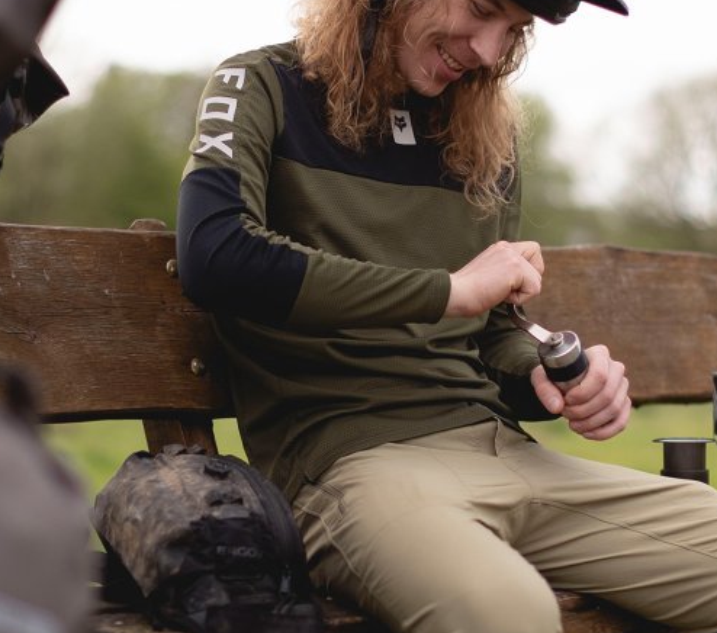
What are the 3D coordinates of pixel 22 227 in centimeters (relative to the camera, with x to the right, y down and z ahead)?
(-74, -20, 305)

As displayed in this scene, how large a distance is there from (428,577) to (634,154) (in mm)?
29031

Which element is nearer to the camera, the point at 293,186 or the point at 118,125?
the point at 293,186

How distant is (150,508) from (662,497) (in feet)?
3.79

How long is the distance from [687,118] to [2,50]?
3073 cm

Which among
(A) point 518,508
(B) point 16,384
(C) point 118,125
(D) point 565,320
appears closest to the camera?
(B) point 16,384

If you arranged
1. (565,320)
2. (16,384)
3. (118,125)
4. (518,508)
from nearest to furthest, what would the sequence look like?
(16,384), (518,508), (565,320), (118,125)

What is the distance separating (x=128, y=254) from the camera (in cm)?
325

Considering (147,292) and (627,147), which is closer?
(147,292)

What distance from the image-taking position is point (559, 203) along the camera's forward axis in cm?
3353

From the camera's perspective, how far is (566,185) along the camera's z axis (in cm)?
3513

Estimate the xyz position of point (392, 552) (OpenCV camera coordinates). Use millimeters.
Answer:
(61, 426, 2541)

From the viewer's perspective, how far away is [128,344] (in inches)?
126

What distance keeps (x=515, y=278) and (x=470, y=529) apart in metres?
0.57

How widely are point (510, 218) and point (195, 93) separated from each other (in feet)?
97.5

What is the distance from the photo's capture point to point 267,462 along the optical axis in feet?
9.93

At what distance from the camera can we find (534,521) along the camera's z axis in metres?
2.98

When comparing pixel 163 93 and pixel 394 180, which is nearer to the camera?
pixel 394 180

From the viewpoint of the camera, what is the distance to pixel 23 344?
3038 millimetres

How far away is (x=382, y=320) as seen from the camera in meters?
2.80

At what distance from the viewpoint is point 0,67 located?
1539 millimetres

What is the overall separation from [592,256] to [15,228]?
5.85ft

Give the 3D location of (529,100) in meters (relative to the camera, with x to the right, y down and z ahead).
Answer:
(0.48, -0.61, 3.93)
